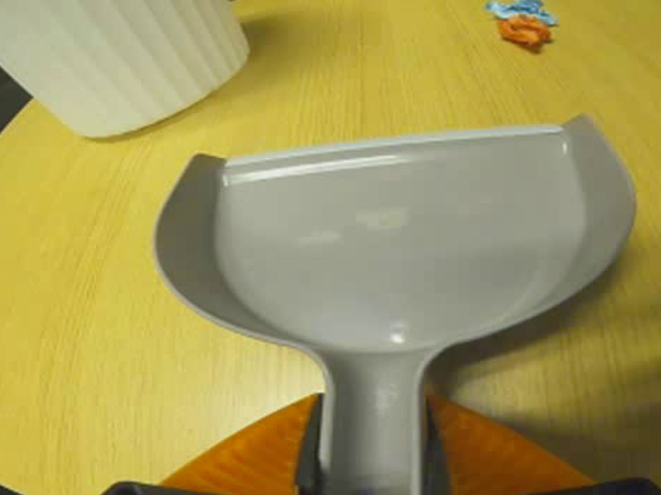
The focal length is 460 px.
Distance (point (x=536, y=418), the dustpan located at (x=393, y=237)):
11 cm.
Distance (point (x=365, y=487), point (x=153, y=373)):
12 cm.
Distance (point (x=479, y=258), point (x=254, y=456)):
13 cm.
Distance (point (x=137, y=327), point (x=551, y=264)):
20 cm.
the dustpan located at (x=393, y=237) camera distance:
20 cm.
